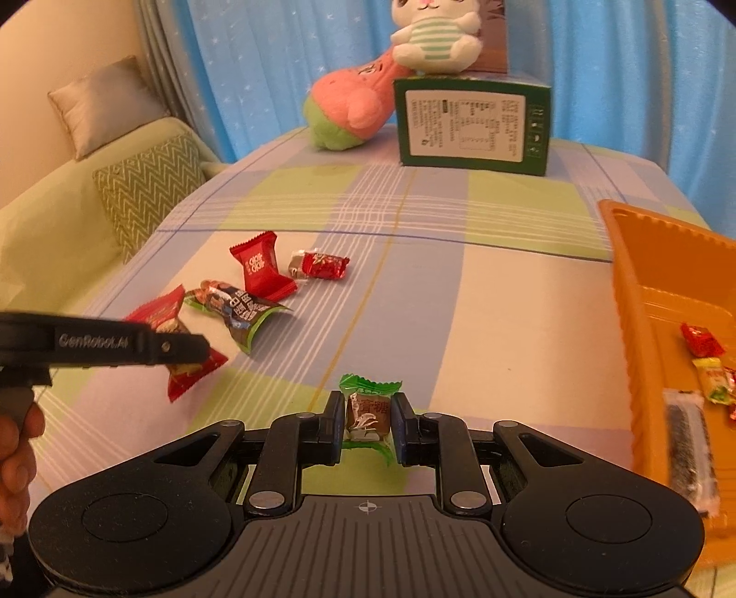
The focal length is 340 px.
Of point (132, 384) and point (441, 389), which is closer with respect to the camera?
point (441, 389)

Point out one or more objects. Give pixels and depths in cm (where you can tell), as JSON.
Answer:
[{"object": "green-wrapped candy", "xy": [368, 409], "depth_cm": 13.0}, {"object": "orange tray", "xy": [644, 294]}]

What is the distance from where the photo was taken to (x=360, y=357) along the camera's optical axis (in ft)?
0.774

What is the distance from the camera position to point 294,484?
63 mm

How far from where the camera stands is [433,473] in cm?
17.4

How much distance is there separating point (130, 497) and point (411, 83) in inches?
18.28

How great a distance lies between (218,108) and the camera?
110.1 centimetres

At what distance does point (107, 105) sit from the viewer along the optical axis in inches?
33.55

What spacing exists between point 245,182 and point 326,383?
40.1 cm

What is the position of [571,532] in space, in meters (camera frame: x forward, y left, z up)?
(0.043, -0.035, -0.037)

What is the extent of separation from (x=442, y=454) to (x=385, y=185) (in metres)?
0.385

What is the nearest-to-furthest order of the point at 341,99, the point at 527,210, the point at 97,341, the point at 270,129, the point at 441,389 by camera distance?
the point at 97,341 < the point at 441,389 < the point at 527,210 < the point at 341,99 < the point at 270,129

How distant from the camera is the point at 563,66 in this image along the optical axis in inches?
18.48

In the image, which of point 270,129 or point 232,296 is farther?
point 270,129

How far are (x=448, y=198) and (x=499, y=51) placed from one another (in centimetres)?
29.8

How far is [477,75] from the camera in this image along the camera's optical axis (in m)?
0.358

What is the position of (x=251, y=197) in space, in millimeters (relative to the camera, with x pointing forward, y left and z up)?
(441, 158, 169)

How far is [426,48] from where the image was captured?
0.338 m
